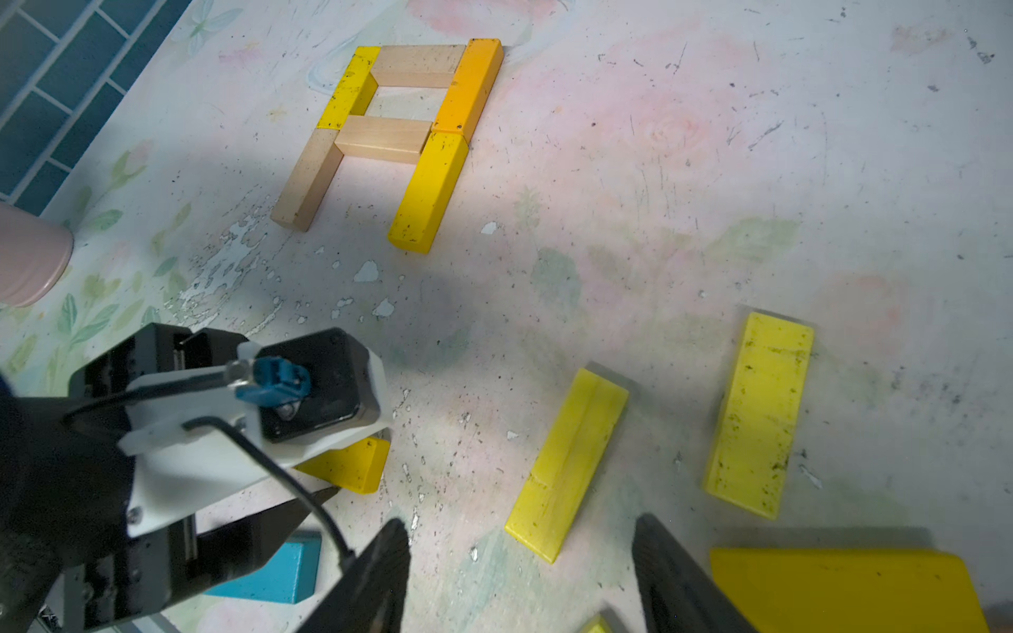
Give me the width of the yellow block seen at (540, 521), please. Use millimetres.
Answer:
Around 29 millimetres across.
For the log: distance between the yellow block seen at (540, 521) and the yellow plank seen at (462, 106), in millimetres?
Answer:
Roughly 284 millimetres.
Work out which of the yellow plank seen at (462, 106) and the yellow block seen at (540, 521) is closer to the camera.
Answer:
The yellow block is in front.
